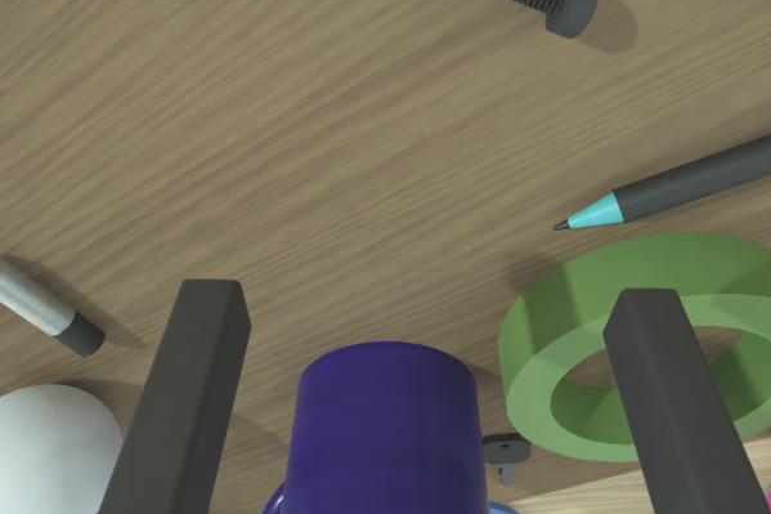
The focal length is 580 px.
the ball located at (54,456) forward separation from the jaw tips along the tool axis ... 1.8 cm
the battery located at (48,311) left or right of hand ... left
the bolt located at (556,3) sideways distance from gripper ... 2.6 cm to the right
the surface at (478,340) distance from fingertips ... 10.7 cm
